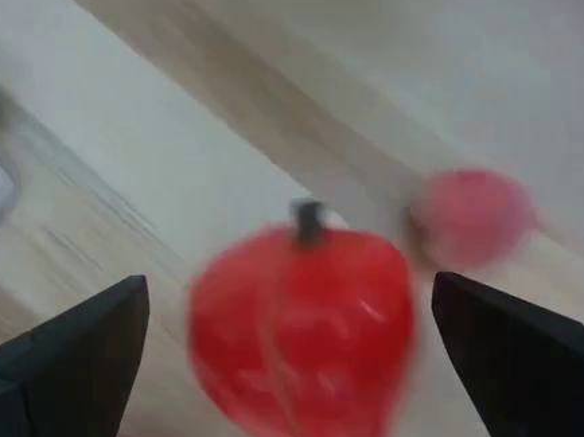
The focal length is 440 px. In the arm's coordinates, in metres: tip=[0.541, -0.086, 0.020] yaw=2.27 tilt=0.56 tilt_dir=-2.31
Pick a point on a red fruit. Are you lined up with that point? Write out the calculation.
Red fruit: pixel (300, 304)
Going straight down, the gripper lands at: (292, 287)
Offset right in the image: about 0.002 m
Offset up in the image: about -0.004 m
Image right, in the arm's axes = (cos(yaw), sin(yaw)) = (cos(2.27), sin(2.27)) = (-0.644, 0.765)
Image up, in the arm's axes = (-sin(yaw), cos(yaw)) = (-0.765, -0.644)
Move = offset right * image right + offset up * image up = 0.002 * (-0.644, 0.765) + (-0.004) * (-0.765, -0.644) = (0.002, 0.004) m
Goal = tip + move = (0.541, -0.086) + (0.002, 0.004) = (0.543, -0.082) m
Length of the move = sqrt(0.002^2 + 0.004^2) = 0.004 m
Lined up (within 0.02 m)? 0.004 < 0.02, so yes
